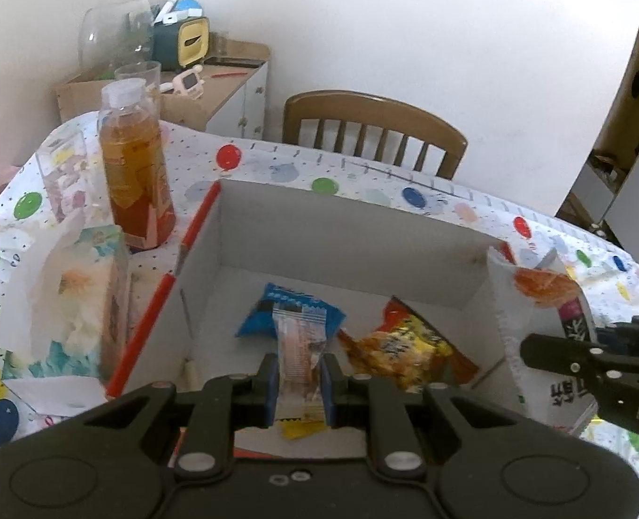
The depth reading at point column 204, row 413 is 74 millimeters.
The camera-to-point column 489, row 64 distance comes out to 918 millimeters.
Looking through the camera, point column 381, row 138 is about 833 millimeters away.
